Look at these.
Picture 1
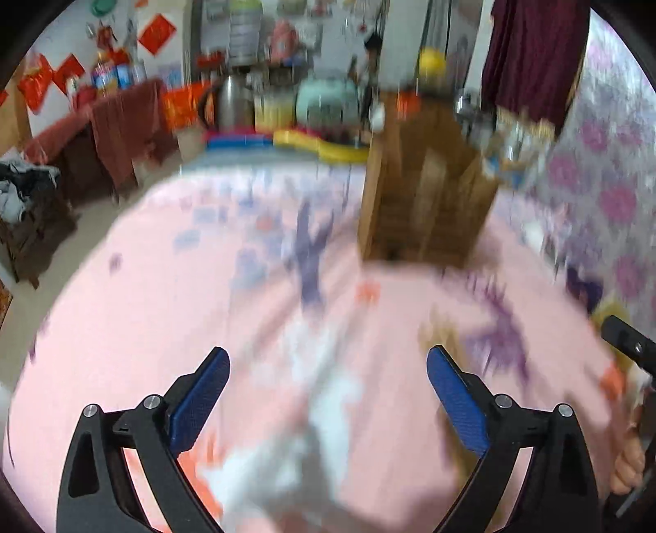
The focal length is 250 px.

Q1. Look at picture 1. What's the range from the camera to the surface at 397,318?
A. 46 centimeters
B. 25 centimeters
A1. B

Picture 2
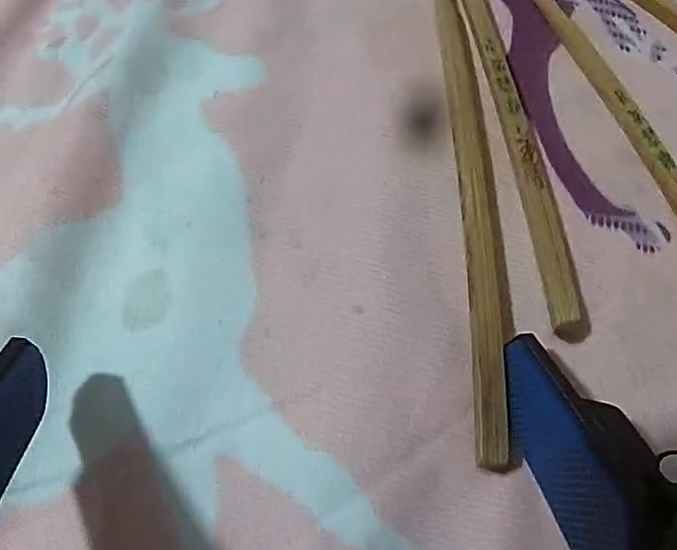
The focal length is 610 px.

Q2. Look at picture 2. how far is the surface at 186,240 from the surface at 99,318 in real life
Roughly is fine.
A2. 3 centimeters

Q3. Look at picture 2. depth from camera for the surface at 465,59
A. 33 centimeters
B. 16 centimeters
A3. B

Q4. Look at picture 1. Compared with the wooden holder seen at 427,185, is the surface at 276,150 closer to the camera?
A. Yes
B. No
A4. B

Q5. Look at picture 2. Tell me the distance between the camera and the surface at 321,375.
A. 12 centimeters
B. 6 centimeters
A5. A

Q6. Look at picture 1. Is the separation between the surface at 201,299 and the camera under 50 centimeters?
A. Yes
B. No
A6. A

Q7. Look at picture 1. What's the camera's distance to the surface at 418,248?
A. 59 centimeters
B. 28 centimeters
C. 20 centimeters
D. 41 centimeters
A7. B

